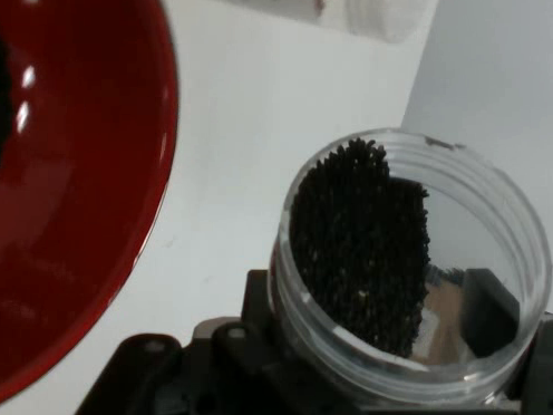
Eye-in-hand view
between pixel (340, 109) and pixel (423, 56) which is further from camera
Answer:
Pixel (423, 56)
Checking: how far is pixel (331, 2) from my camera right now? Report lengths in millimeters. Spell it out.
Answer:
Two hundred sixty-seven millimetres
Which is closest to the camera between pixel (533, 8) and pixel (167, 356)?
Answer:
Pixel (167, 356)
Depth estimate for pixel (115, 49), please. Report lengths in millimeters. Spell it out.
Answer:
Two hundred forty millimetres
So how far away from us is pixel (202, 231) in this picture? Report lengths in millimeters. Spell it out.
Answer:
Four hundred forty-three millimetres
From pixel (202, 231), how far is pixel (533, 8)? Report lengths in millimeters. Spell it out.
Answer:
Seven hundred seventeen millimetres
